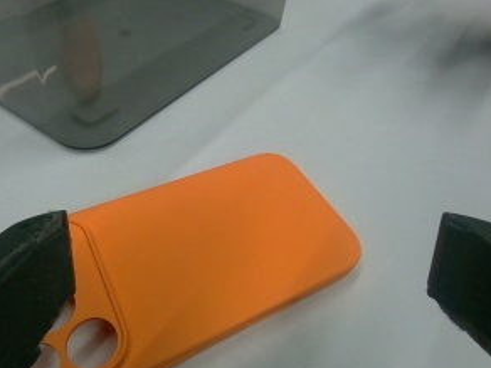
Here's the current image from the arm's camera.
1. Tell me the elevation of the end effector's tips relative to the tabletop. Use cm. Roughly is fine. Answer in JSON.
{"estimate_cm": 5}
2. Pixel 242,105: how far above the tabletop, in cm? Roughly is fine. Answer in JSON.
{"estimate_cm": 0}
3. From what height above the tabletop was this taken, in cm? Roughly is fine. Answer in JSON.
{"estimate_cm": 15}
